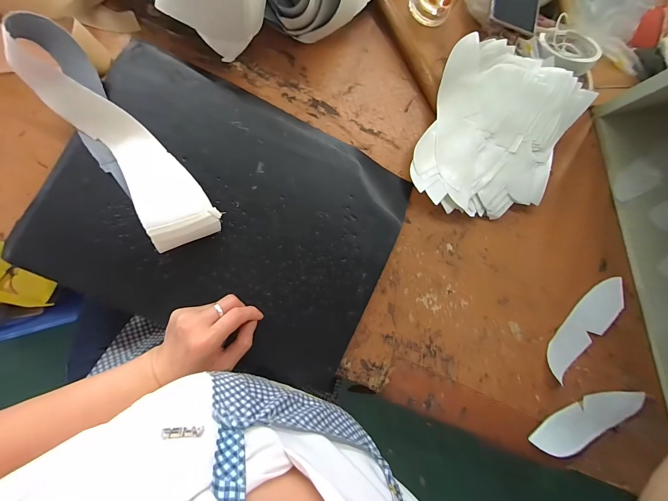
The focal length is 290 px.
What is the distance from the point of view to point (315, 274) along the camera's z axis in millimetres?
393

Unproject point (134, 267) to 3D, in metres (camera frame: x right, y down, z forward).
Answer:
(-0.248, 0.021, 0.366)

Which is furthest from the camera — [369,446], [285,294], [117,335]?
[117,335]

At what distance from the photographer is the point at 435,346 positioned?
43.2cm

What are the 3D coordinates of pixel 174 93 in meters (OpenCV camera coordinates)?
(-0.199, -0.197, 0.369)

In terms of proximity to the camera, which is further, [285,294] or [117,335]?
[117,335]

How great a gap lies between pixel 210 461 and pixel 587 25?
2.496 ft

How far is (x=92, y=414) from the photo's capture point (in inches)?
11.06

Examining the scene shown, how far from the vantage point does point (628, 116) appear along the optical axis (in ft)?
1.92

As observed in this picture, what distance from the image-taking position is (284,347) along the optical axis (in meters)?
0.38

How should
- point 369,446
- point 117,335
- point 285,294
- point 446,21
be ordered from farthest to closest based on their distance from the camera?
1. point 446,21
2. point 117,335
3. point 285,294
4. point 369,446

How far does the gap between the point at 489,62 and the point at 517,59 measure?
0.150 feet

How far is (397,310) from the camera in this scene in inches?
16.83

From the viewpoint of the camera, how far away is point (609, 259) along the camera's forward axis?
1.573 feet

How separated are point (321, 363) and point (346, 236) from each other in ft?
0.56

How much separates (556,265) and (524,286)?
66mm

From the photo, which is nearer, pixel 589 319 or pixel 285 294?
pixel 285 294

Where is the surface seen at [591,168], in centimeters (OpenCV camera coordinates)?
(42.8, -13.7, 49.1)

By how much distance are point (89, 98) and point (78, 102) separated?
0.048ft

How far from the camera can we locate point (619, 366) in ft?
1.49

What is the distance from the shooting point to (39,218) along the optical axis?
34.4 centimetres

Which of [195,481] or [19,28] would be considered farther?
[19,28]

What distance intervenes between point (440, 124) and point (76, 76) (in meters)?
0.46
